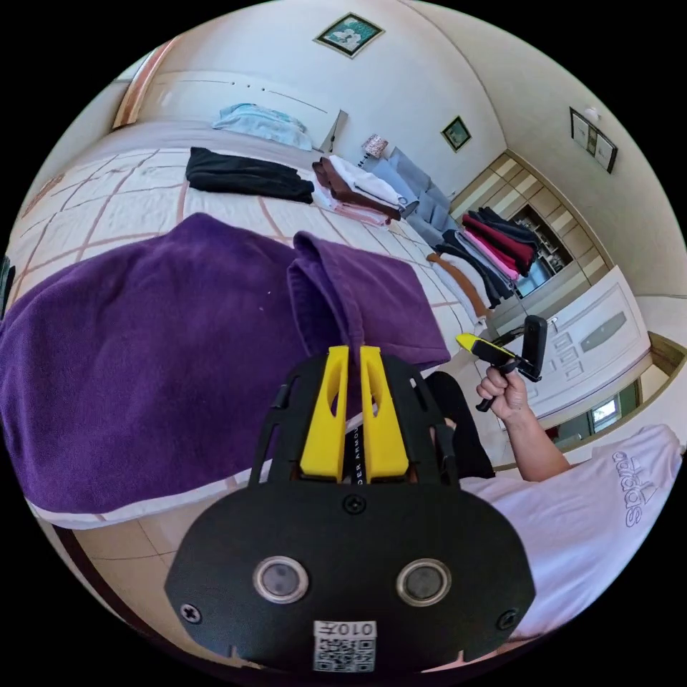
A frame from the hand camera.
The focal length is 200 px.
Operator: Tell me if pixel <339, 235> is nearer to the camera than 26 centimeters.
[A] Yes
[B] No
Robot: [B]
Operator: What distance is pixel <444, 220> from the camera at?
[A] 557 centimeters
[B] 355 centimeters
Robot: [B]
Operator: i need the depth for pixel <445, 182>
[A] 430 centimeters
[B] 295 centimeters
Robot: [B]
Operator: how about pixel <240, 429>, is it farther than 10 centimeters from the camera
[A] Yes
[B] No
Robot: [A]
